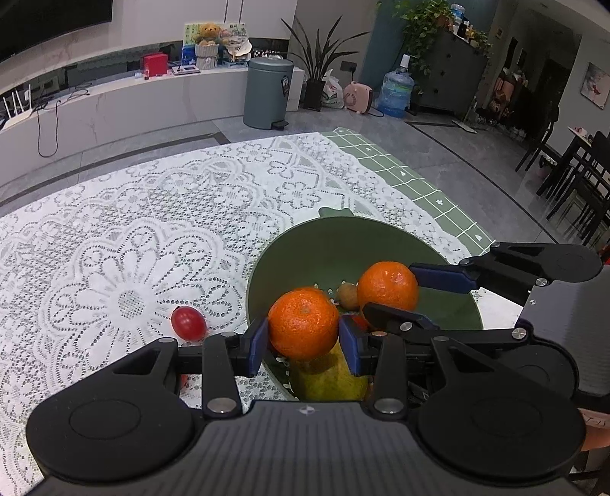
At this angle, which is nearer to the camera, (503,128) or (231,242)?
(231,242)

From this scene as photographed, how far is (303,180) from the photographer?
17.77 inches

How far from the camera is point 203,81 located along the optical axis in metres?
1.313

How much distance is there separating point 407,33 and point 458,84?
932 millimetres

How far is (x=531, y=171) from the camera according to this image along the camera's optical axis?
2381 millimetres

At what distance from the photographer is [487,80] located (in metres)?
3.043

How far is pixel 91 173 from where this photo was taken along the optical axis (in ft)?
3.383

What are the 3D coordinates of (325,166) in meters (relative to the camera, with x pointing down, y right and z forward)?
(-0.159, 0.035, 0.498)

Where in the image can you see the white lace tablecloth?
[126,237]

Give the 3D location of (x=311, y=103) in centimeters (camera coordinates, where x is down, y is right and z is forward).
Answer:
(-109.1, 3.7, 185.5)

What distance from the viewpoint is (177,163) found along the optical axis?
17.02 inches

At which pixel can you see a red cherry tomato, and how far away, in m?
[188, 322], 0.229 m

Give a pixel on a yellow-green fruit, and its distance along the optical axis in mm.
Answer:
(330, 376), 177 mm

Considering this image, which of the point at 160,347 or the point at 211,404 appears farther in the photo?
the point at 160,347

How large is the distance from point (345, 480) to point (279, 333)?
0.363 ft

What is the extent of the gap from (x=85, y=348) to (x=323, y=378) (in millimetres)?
229

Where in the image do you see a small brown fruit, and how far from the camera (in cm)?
(348, 296), 28.1 cm

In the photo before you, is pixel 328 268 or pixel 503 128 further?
pixel 503 128

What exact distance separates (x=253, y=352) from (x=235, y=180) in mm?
362

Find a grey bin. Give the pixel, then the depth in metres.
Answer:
(268,94), 1.377 metres

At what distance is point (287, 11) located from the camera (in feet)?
4.614

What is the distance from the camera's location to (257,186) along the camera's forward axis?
0.420 metres

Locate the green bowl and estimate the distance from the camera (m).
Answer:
(343, 244), 0.281 m
